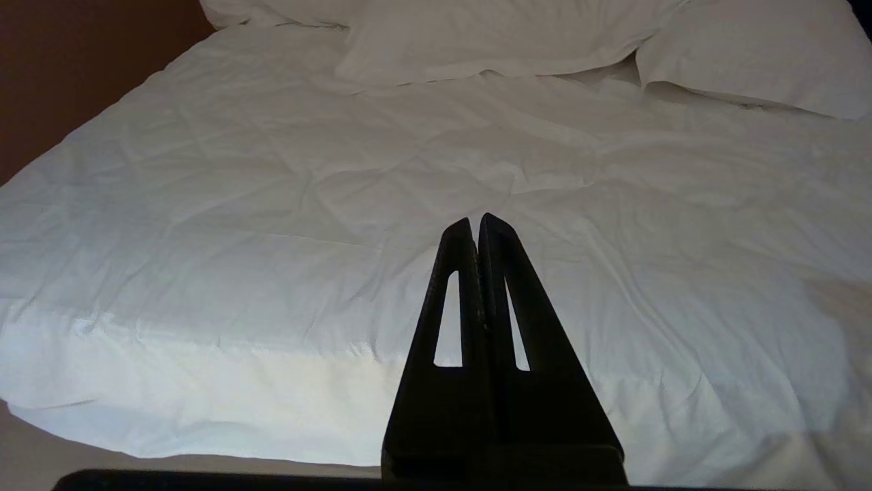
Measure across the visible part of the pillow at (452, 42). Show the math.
Real size ~ 60.0 cm
Endpoints: (347, 42), (641, 42)
Apparent size = 641 - 347 = 294 px
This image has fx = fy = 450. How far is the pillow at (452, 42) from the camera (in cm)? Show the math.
Depth = focal length * real size / apparent size = 450 * 60.0 / 294 = 91.8 cm
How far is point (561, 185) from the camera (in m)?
0.662
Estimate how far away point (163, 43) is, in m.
1.927
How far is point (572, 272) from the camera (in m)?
0.534
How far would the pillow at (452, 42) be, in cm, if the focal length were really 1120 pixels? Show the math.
Depth = focal length * real size / apparent size = 1120 * 60.0 / 294 = 228.6 cm
